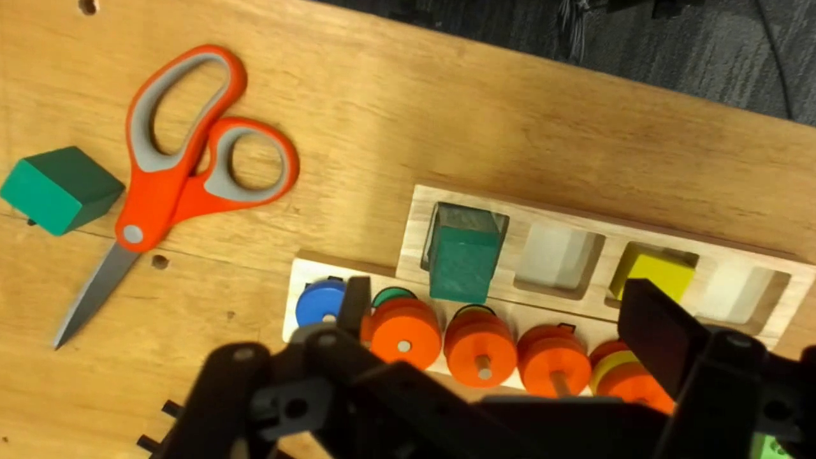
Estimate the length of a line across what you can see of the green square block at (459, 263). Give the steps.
Real size ≈ 4.5 cm
Edge pixels: (451, 300), (473, 208)
Size in the image = √((473 − 451)² + (300 − 208)²) = 95 px
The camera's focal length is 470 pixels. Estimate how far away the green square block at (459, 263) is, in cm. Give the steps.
Distance = focal length × real size / size in the image = 470 × 4.5 / 95 = 22.3 cm
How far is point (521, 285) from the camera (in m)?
0.248
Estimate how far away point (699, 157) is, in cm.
22.9
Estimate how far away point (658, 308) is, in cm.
13.7
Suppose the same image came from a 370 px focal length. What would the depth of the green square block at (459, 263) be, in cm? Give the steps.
Distance = focal length × real size / size in the image = 370 × 4.5 / 95 = 17.5 cm
